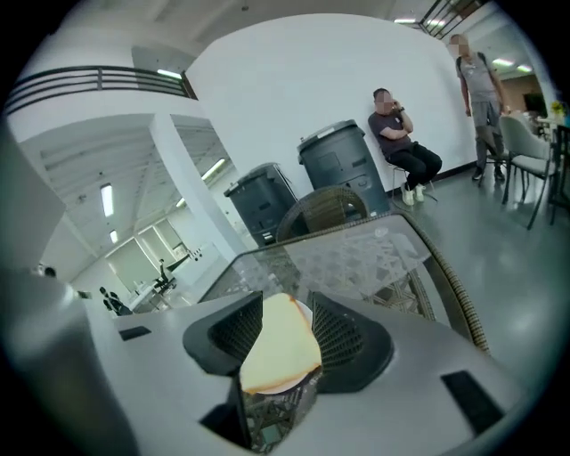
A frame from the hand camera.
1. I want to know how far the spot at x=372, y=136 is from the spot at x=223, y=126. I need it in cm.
Roughly 213.2 cm
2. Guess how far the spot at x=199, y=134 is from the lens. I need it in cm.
Roughly 217.5 cm
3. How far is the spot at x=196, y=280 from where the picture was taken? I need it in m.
Roughly 3.295 m
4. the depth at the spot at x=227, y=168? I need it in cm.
Roughly 436.6 cm
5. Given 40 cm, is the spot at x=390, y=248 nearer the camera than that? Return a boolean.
True
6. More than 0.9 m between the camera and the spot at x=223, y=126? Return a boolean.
True
